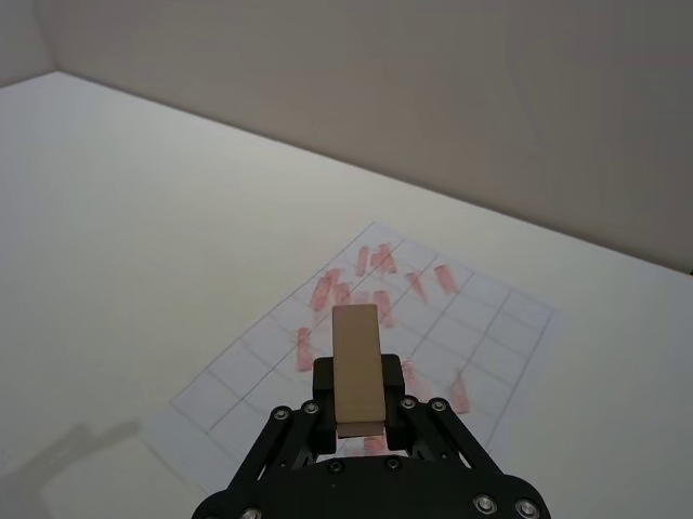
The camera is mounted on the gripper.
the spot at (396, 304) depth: 360 mm
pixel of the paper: (247, 380)
